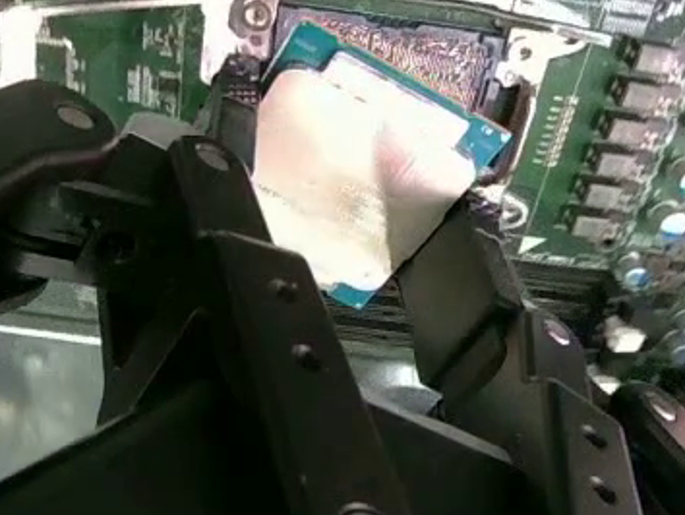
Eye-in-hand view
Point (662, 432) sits 11.0 centimetres from the camera.
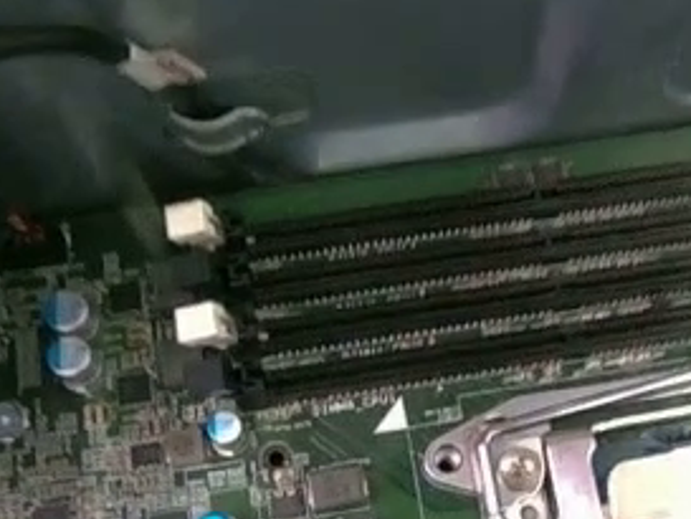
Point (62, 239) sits 21.0 centimetres from the camera.
